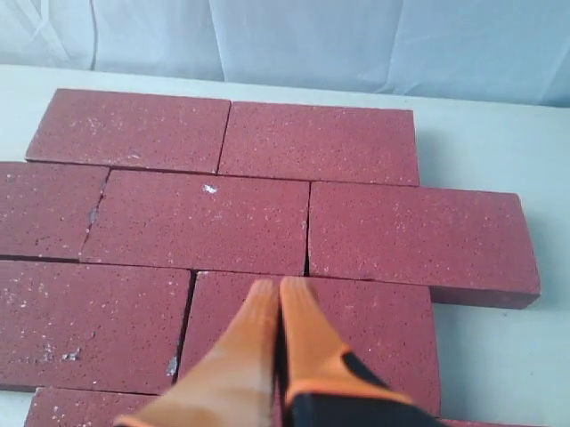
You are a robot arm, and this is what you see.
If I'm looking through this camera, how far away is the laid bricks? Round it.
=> about 49 centimetres
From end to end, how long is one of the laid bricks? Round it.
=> about 24 centimetres
